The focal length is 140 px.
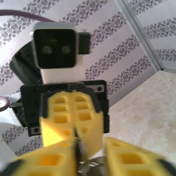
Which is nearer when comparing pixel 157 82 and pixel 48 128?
pixel 48 128

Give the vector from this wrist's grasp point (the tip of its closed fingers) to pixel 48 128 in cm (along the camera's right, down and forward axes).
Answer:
(-3.1, -0.7, 1.3)

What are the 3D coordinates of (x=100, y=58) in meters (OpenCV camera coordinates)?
(0.067, -0.155, 0.769)

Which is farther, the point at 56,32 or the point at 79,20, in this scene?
the point at 79,20

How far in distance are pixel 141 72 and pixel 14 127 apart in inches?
30.77

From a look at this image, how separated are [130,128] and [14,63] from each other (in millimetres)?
472

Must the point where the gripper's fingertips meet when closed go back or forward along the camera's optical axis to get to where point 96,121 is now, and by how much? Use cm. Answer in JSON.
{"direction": "forward", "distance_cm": 2.1}

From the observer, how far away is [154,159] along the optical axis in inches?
2.44

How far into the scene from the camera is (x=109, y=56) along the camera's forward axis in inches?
30.32

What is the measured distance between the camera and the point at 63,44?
0.142 meters

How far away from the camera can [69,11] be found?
0.692m

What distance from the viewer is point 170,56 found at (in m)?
0.671

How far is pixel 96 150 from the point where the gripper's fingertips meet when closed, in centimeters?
2.0

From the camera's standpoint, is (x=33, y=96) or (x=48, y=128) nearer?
(x=48, y=128)

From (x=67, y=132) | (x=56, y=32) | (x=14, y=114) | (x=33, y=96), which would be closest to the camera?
(x=67, y=132)

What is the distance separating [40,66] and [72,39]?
4.3cm

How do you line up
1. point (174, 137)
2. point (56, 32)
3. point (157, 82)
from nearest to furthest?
point (56, 32) < point (174, 137) < point (157, 82)

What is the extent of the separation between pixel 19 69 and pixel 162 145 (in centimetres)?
42.2

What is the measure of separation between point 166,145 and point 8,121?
0.417 meters

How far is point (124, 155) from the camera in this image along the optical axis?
0.231ft

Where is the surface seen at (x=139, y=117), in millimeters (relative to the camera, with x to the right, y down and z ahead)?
(206, 117, 575)

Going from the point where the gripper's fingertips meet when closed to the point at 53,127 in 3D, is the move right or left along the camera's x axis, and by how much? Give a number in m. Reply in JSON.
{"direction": "left", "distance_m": 0.028}

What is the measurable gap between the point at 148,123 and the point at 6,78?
69.7 centimetres

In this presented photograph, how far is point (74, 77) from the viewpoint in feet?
0.554

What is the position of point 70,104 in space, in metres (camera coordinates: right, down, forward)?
(-0.015, 0.014, 0.128)

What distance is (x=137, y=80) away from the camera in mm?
825

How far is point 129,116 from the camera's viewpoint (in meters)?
0.617
